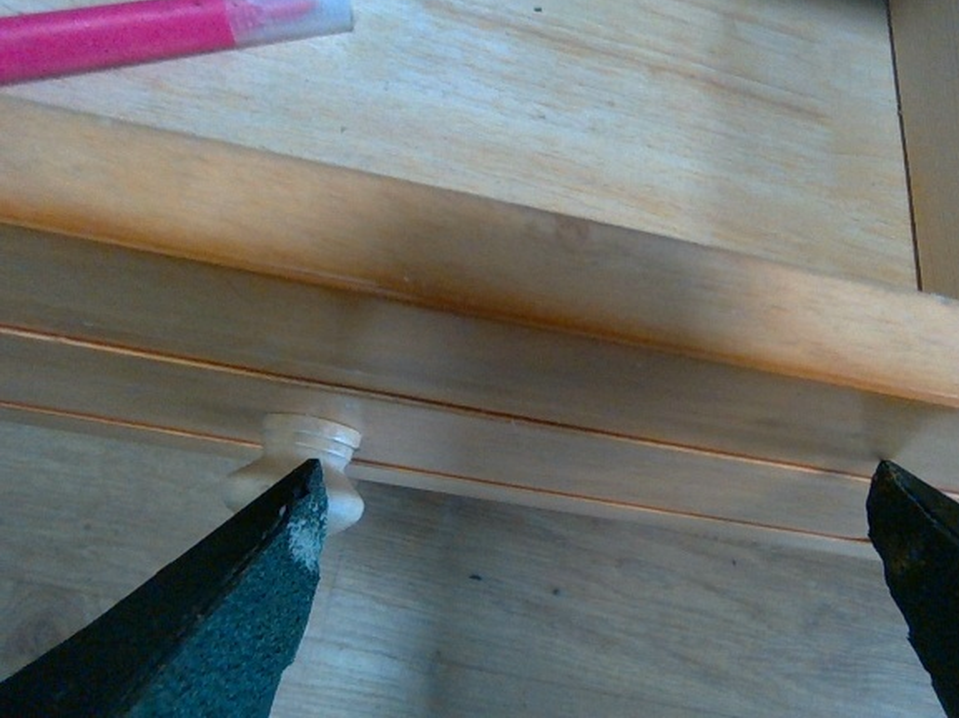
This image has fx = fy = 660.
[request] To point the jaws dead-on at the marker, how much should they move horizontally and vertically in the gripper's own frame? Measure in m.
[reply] You'd go 0.110 m to the left and 0.050 m up.
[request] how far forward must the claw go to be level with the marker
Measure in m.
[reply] 0.117 m or so.
